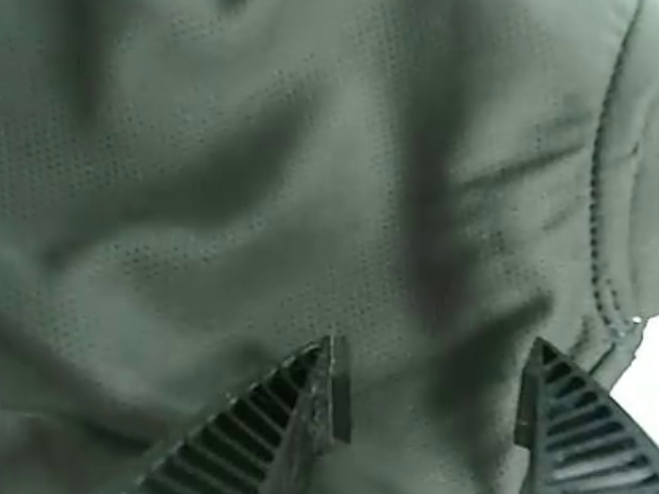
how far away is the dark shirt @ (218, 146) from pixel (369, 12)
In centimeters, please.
4.0
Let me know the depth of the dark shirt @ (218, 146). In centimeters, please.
13.8
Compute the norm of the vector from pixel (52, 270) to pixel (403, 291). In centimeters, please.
6.3
